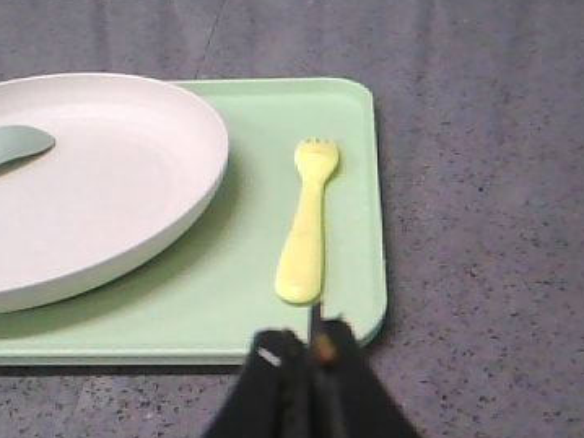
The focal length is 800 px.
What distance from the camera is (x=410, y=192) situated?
447mm

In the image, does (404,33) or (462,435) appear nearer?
(462,435)

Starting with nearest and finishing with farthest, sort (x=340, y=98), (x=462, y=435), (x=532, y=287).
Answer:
(x=462, y=435)
(x=532, y=287)
(x=340, y=98)

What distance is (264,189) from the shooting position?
17.89 inches

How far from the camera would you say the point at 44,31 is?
2.249 ft

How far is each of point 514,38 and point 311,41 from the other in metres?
0.158

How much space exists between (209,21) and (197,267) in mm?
344

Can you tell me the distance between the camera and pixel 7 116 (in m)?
0.514

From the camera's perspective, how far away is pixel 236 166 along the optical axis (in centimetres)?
47.6

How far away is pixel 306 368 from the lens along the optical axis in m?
0.099

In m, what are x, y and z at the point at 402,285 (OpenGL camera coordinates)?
(0.052, -0.031, -0.382)

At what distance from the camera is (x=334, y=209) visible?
0.435 metres

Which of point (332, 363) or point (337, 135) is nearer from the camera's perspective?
point (332, 363)

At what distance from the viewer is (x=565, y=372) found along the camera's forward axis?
333 millimetres

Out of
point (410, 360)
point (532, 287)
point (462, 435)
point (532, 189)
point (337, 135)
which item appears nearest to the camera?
point (462, 435)

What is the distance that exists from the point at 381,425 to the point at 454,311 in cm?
28.8

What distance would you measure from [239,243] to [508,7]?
38.4 centimetres

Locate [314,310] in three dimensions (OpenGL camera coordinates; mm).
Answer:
(10, -38, -338)

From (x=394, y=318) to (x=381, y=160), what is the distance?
13.9cm

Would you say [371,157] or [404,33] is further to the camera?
[404,33]

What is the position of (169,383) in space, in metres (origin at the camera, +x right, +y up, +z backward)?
(-0.051, -0.068, -0.340)

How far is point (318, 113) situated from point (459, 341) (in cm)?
22.1

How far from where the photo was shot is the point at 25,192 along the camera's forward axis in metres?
0.457
